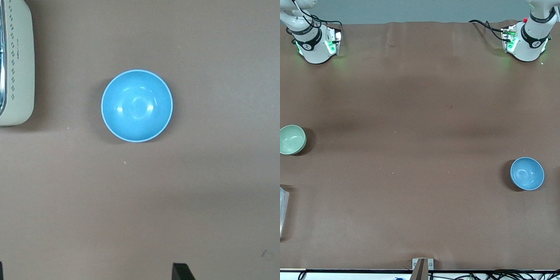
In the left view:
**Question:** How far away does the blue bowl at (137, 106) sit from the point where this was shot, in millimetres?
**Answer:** It's about 571mm away.

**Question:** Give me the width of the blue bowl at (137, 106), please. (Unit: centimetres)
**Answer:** Close to 13.8cm.

